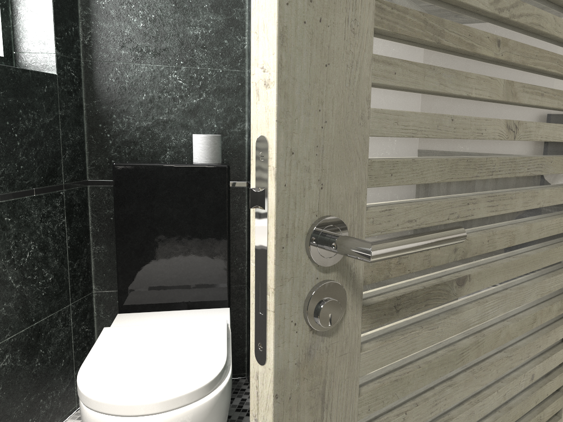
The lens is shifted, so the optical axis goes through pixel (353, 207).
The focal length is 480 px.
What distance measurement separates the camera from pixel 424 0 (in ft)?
2.20

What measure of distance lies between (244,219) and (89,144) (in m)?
0.80

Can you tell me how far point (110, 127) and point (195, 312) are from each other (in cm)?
96

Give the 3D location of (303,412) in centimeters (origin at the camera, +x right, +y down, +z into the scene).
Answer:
(-6, 26, 60)

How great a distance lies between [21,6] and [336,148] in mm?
2109

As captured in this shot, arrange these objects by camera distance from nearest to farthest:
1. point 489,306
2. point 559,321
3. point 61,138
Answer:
point 489,306
point 559,321
point 61,138

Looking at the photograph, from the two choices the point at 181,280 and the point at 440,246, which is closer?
the point at 440,246

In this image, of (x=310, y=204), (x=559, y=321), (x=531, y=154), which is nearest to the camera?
(x=310, y=204)

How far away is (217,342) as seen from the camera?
72.4 inches

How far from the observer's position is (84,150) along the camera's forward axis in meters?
2.24

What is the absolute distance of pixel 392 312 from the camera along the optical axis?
0.69 meters

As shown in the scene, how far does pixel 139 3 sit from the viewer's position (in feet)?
7.25

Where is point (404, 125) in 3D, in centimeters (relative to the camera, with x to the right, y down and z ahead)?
(7, -11, 65)

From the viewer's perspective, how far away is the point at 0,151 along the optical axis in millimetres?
1750

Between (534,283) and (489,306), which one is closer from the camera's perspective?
(489,306)

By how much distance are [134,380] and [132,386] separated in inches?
1.3

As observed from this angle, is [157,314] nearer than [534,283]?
No

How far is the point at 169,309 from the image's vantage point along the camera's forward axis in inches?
87.8

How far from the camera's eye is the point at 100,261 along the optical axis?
2.35 meters

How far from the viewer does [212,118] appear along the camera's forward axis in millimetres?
2369

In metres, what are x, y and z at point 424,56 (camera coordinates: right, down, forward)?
(0.10, -0.22, 0.69)

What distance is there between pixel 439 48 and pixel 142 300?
6.41ft

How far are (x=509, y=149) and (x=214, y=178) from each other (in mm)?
1591
